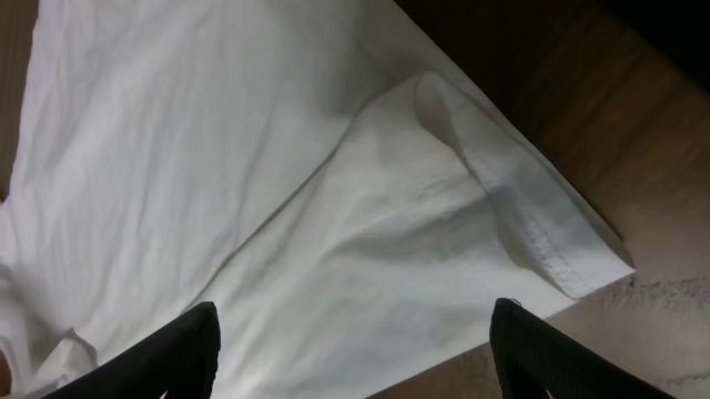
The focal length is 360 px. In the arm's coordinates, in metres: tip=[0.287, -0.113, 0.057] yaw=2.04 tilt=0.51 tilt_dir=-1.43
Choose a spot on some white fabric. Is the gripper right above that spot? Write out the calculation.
White fabric: pixel (193, 194)
Spot straight below the gripper: (429, 240)
Error right in the image ≈ -0.149 m
Error up in the image ≈ 0.002 m
Image right, in the arm's axes = (cos(yaw), sin(yaw)) = (cos(2.04), sin(2.04)) = (-0.452, 0.892)
Image up, in the arm's axes = (-sin(yaw), cos(yaw)) = (-0.892, -0.452)
Move = error right × image right + error up × image up = -0.149 × (-0.452, 0.892) + 0.002 × (-0.892, -0.452) = (0.066, -0.134) m
Goal = tip + move = (0.287, -0.113) + (0.066, -0.134) = (0.353, -0.247) m
Distance to move = √(0.066² + (-0.134)²) = 0.149 m
Lined up (within 0.02 m)? 0.149 ≥ 0.02, so no
